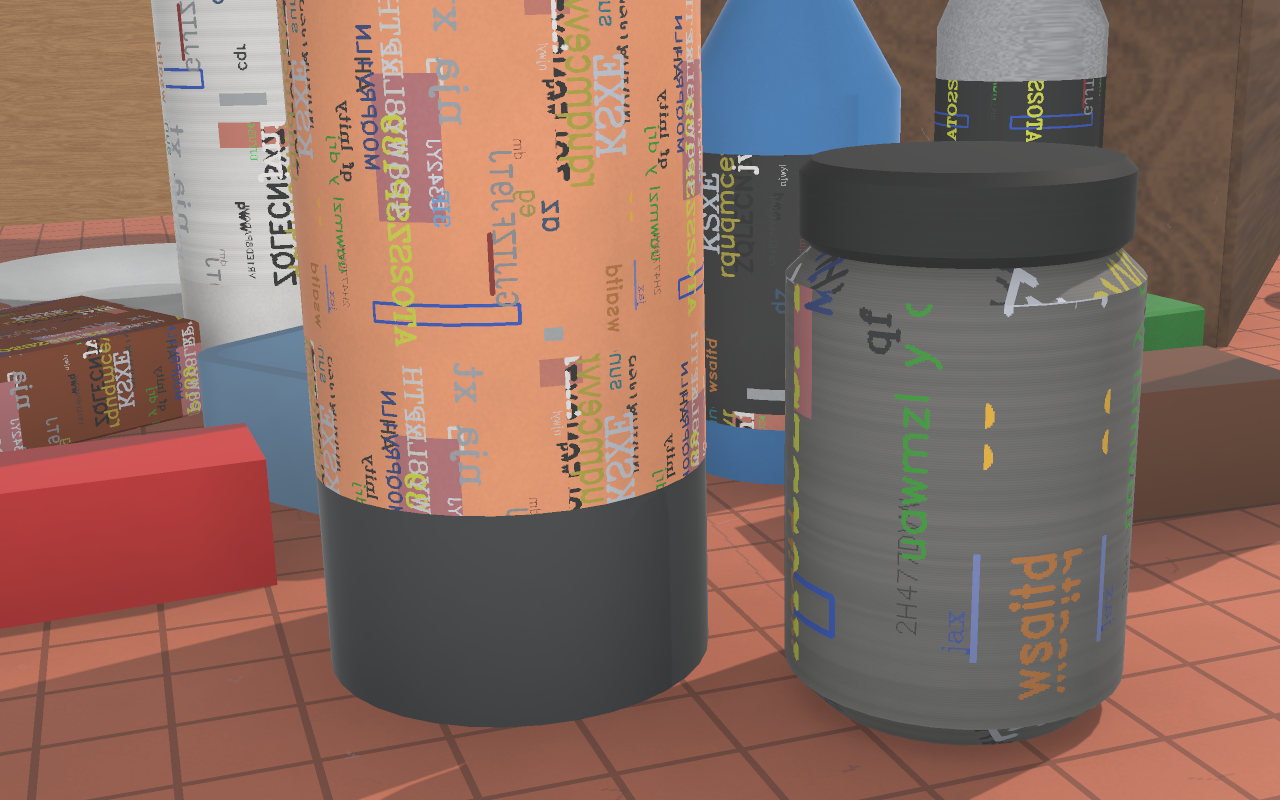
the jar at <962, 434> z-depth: 24.1 centimeters
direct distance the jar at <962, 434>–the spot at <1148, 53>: 33.7 centimeters
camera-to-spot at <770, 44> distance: 38.0 centimeters
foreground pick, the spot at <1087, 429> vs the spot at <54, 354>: the spot at <1087, 429>
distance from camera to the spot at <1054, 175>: 23.5 centimeters
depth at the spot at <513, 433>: 25.8 centimeters
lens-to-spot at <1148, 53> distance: 52.7 centimeters
